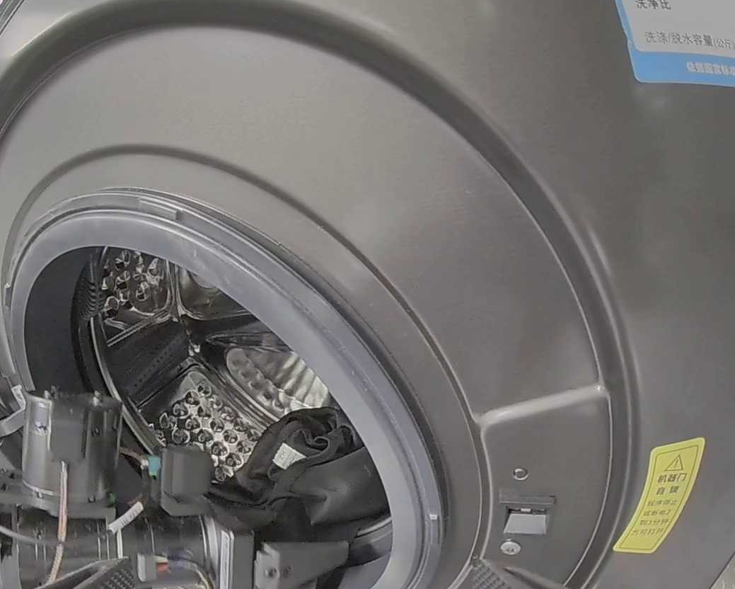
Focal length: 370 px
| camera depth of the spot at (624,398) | 9.4 cm. |
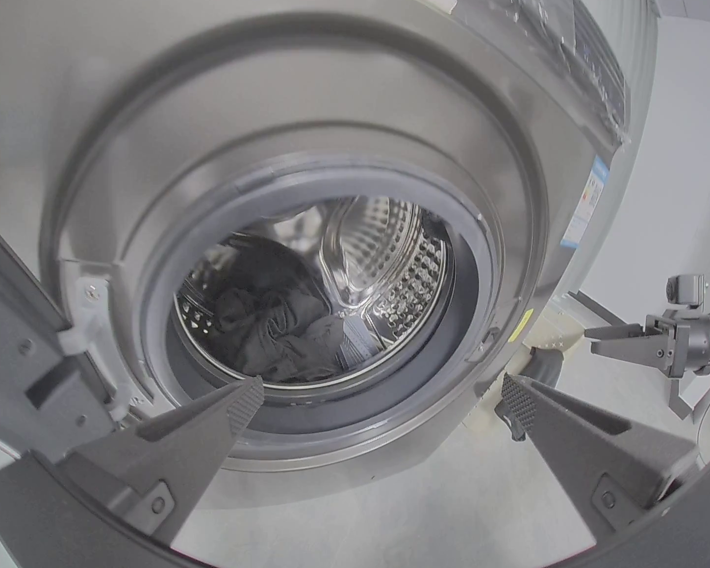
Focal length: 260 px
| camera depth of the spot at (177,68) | 7.6 cm. |
